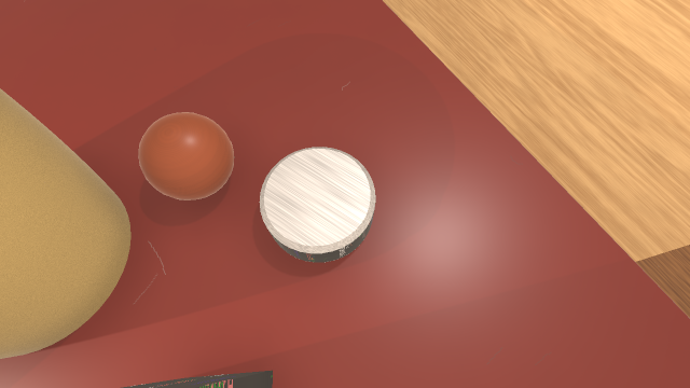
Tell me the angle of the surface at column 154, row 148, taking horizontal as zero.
approximately 25 degrees

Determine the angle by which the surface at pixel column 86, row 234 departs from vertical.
approximately 5 degrees

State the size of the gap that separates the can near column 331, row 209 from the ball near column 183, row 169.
approximately 2.9 cm

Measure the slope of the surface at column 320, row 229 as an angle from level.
approximately 0 degrees

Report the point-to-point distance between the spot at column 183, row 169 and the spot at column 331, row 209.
approximately 10.5 cm

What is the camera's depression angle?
approximately 66 degrees

